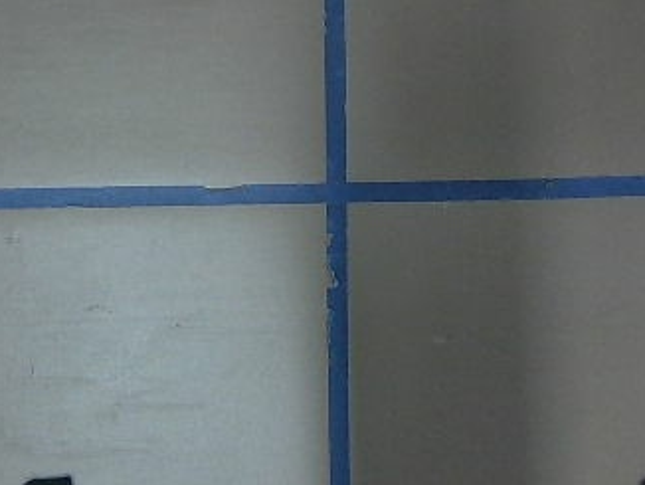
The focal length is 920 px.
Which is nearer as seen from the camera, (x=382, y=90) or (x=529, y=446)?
(x=382, y=90)

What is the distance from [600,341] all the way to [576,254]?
45 millimetres

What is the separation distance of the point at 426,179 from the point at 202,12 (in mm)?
134

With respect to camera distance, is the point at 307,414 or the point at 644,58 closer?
the point at 644,58

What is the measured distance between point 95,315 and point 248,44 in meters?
0.154

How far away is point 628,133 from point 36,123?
0.286 m

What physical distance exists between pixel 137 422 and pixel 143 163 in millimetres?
131

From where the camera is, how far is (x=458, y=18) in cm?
43.2

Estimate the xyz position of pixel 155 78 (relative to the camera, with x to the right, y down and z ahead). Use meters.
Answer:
(-0.081, -0.079, 0.434)

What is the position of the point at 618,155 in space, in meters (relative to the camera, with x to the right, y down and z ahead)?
(0.142, -0.042, 0.446)

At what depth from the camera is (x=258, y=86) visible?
43.6 cm

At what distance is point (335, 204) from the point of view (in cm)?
44.7

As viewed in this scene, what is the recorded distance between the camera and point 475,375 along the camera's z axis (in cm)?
46.4

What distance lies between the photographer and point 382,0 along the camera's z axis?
1.409 ft

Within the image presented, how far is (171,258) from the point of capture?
450 millimetres

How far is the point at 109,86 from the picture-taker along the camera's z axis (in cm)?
43.4

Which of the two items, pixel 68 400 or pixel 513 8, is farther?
pixel 68 400

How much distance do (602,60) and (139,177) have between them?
0.753 feet

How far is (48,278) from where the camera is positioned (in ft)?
1.478

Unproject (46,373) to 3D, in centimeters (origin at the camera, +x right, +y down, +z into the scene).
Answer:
(-13.8, 6.5, 46.0)

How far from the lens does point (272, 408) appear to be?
465mm
